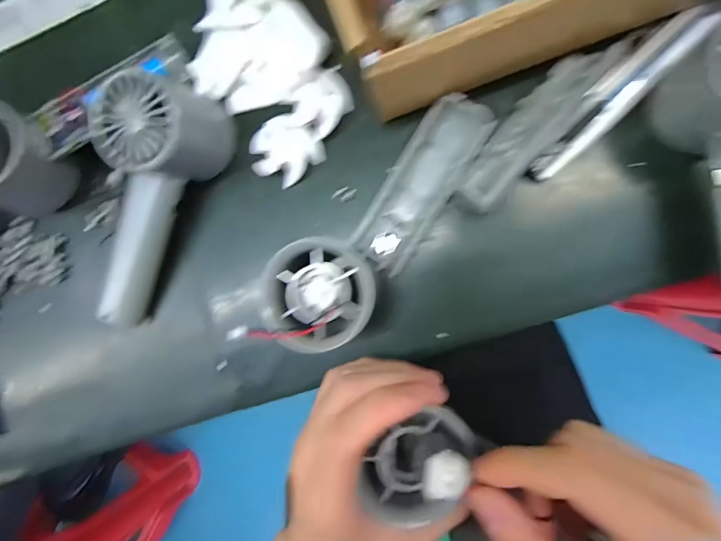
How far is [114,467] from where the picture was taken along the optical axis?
93.7 centimetres

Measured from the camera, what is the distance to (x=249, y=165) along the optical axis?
249 mm

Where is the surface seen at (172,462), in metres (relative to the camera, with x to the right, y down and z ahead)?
(-0.497, 0.507, 1.028)

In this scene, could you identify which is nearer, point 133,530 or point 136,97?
point 136,97

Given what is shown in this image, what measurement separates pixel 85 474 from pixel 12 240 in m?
0.816

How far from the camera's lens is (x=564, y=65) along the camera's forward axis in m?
0.212

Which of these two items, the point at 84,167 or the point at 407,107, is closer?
the point at 407,107

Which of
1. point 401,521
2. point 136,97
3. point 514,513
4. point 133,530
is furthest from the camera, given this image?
point 133,530

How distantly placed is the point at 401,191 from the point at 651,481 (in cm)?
17.7

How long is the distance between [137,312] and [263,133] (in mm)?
147

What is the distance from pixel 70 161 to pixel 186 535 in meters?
1.394

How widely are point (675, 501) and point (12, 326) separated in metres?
0.406

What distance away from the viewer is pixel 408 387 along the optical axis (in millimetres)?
163

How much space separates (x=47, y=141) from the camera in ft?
0.796

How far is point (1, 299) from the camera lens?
289 millimetres

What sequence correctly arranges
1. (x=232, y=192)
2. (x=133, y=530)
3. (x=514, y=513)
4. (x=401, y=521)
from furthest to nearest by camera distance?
(x=133, y=530) > (x=232, y=192) > (x=401, y=521) > (x=514, y=513)

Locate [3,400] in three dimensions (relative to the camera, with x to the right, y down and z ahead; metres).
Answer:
(-0.270, 0.098, 0.295)

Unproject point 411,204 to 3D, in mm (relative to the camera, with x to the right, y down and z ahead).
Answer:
(32, -42, 236)

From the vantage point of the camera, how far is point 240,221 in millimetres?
258

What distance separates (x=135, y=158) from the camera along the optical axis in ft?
0.694

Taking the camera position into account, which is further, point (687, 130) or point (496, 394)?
point (496, 394)

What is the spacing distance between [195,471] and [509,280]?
1.134 m

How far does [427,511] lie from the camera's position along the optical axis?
185 mm
